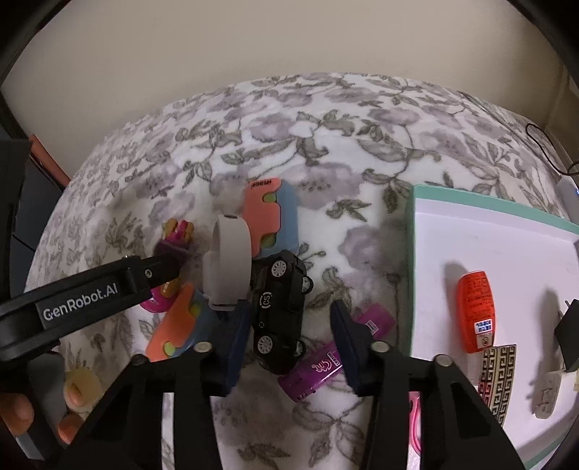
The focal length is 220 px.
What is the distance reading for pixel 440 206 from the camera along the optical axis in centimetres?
14.0

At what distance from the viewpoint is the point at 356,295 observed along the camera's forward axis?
141mm

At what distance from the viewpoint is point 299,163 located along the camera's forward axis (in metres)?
0.20

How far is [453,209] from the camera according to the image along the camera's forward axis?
138 mm

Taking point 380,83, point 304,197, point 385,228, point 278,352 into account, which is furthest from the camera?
point 380,83

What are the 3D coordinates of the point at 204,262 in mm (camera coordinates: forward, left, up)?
(151, 60, -10)

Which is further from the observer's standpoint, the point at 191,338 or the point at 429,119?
the point at 429,119

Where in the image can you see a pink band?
[414,416]

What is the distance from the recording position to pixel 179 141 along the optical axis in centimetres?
28.4

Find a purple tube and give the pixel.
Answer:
[337, 358]

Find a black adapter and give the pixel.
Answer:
[568, 325]

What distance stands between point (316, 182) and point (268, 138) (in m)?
0.09

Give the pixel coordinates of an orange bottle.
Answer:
(476, 315)

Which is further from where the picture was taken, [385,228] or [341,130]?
[341,130]

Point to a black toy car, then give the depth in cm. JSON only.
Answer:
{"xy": [282, 304], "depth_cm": 12.1}

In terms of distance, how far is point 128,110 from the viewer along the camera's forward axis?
0.44m

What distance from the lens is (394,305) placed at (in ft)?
0.43

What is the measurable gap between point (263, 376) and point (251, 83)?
0.45 meters

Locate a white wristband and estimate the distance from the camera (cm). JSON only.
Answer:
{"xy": [228, 268], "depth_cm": 12.1}

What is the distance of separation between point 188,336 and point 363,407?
12.3 centimetres

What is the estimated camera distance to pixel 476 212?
5.19 inches

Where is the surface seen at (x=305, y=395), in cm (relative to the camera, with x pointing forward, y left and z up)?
(11.1, -1.0, -8.8)

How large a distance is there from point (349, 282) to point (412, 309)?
1.98 inches
